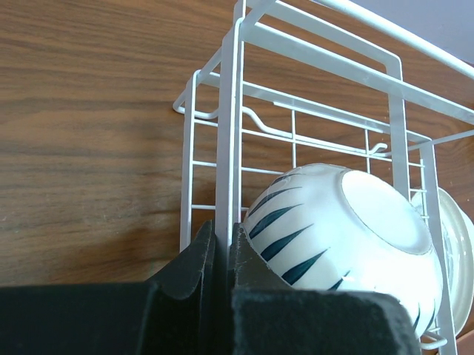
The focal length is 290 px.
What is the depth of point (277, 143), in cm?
27.1
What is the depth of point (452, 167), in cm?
46.4
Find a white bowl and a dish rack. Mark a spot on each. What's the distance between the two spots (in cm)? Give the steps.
White bowl: at (329, 227), depth ≈ 12.6 cm
Dish rack: at (247, 29), depth ≈ 13.0 cm
Difference in the image plane ≈ 9.6 cm
Depth difference = 13.0 − 12.6 = 0.4 cm
Straight-line distance = √(difference in the image plane² + depth difference²) = √(9.6² + 0.4²) = 9.6 cm
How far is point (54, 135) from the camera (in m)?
0.18
